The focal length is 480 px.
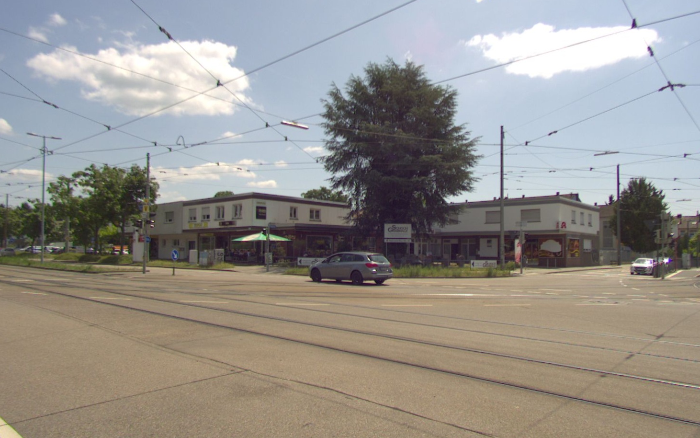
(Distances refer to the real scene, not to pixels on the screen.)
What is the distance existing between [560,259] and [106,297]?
46.6m

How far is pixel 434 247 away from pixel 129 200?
35968 millimetres

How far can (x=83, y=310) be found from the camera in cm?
1029

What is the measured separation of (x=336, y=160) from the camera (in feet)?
149

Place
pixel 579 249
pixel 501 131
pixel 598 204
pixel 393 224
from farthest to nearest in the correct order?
1. pixel 598 204
2. pixel 579 249
3. pixel 393 224
4. pixel 501 131

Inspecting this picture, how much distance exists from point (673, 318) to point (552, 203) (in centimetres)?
4134

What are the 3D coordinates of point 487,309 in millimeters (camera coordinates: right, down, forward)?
(3240, 2085, 11156)

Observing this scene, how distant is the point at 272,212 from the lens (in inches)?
1931

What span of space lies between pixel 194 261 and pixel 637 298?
3608cm

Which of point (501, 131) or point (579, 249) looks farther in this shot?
point (579, 249)

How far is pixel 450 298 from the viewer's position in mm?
13543

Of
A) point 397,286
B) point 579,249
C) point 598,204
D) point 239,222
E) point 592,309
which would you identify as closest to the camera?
point 592,309

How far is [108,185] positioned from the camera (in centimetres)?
5315

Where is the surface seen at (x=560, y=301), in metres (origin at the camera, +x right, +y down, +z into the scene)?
(5.81, 2.20, 13.03)

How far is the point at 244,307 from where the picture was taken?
11.4m

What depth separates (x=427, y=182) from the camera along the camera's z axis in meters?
38.8

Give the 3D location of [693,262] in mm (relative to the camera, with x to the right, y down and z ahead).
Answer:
(34647, 4250, 47539)

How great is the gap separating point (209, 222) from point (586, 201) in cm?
4257

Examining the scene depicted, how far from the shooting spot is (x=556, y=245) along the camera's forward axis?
49904 millimetres

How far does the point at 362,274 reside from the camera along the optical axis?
831 inches

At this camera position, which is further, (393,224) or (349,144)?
(349,144)

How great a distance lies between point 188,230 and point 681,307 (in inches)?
2166
